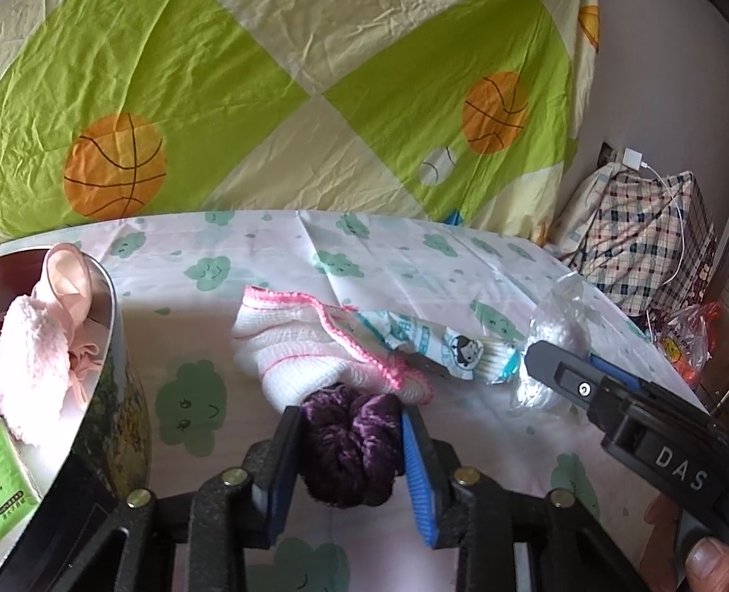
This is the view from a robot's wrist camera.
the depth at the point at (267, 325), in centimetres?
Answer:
Around 16.3 cm
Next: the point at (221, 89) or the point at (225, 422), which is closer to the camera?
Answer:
The point at (225, 422)
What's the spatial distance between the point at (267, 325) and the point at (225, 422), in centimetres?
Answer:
Around 5.8 cm
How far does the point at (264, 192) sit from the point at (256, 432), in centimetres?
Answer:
Around 35.0 cm
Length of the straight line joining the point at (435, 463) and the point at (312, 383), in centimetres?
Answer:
Around 7.2 cm
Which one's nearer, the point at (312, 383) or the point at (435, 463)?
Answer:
The point at (435, 463)
